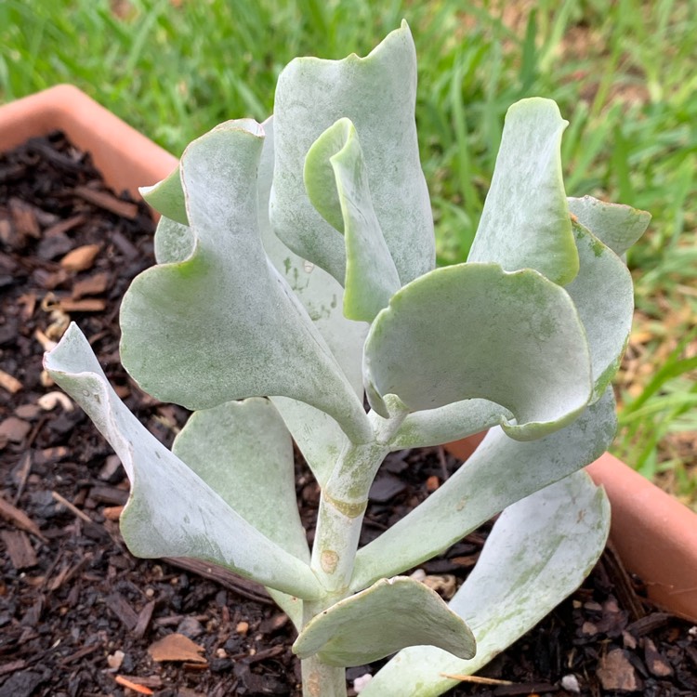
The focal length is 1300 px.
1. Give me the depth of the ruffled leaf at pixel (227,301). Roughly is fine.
34 centimeters.
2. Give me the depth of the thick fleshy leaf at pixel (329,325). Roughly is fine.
42 centimeters.
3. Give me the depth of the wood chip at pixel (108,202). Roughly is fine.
63 centimeters.
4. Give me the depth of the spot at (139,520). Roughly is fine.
32 centimeters.
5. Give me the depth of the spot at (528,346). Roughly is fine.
33 centimeters.
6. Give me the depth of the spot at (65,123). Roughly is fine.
66 centimeters.
